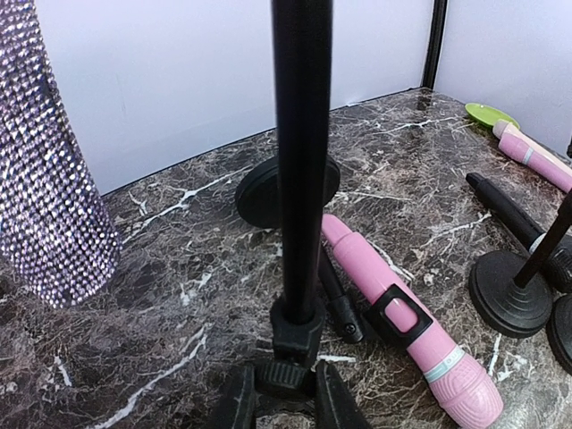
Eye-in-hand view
Going by the photo, to move the microphone at (466, 392) to where the tripod stand at (305, 21) is, would you go right or left?
Answer: left
Which direction on screen, down or up, brings the microphone at (466, 392) to the tripod stand at (305, 21)?
Answer: up
